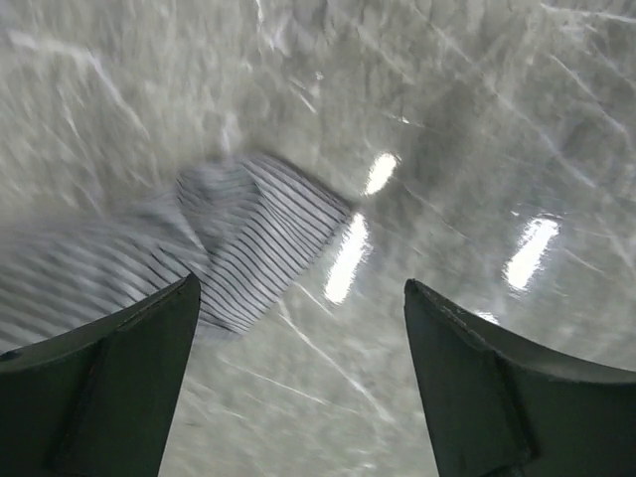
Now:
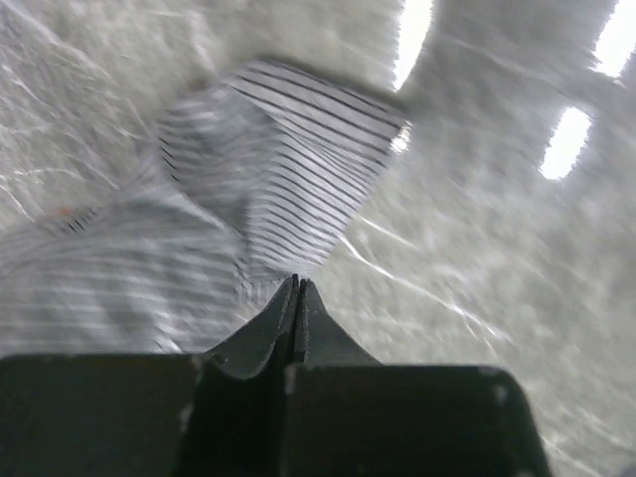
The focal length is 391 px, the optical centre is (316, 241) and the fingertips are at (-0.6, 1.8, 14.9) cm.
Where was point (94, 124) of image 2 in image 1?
[114, 165]
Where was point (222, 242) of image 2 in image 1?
[195, 258]
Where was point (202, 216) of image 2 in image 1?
[189, 235]
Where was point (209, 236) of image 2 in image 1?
[188, 249]
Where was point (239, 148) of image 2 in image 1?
[230, 202]
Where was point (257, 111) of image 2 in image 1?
[251, 183]
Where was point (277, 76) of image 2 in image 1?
[272, 164]
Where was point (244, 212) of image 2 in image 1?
[216, 249]
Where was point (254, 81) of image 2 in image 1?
[256, 163]
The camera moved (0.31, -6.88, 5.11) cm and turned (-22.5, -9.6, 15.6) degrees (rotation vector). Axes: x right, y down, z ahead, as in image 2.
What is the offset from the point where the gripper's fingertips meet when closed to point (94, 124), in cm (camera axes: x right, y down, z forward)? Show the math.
Match in image 1: (114, 165)
Lens distortion: small
Without the rotation = (114, 165) rotated by (22.5, 9.6, -15.6) degrees = (135, 55)
Shift in y = 55 - 124 = -69 px
Pixels from centre = 55 - 241 = -186 px
Depth = (focal length * move down - pixels from centre * move ahead) / shift = (391 * (-6.88) - (-186) * 5.11) / (-69) = (-2690.08 - (-950.46)) / (-69) = -1739.62 / (-69) = 25.2 cm
Right of the camera: about -14.5 cm
Down from the camera: about -7.6 cm
From the fingertips = (right, down, depth) - fingertips = (-14.5, -7.6, 25.2) - (-0.6, 1.8, 14.9) = (-13.9, -9.4, 10.3) cm
Would the fingertips close on that exact spot? no
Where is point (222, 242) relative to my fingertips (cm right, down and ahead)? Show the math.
Match in image 1: (195, 258)
Lens distortion: small
Without the rotation = (195, 258) rotated by (22.5, 9.6, -15.6) degrees = (248, 127)
Shift in y = 127 - 242 = -115 px
Pixels from centre = 127 - 241 = -114 px
Depth = (focal length * move down - pixels from centre * move ahead) / shift = (391 * (-6.88) - (-114) * 5.11) / (-115) = (-2690.08 - (-582.54)) / (-115) = -2107.54 / (-115) = 18.3 cm
Right of the camera = (x - centre x) * depth / focal length = (222 - 316) * 18.3 / 391 = -4.4 cm
Down from the camera = (y - centre y) * depth / focal length = (242 - 241) * 18.3 / 391 = 0.0 cm
From the fingertips = (right, down, depth) - fingertips = (-4.4, 0.0, 18.3) - (-0.6, 1.8, 14.9) = (-3.8, -1.8, 3.4) cm
Would the fingertips close on that exact spot? no
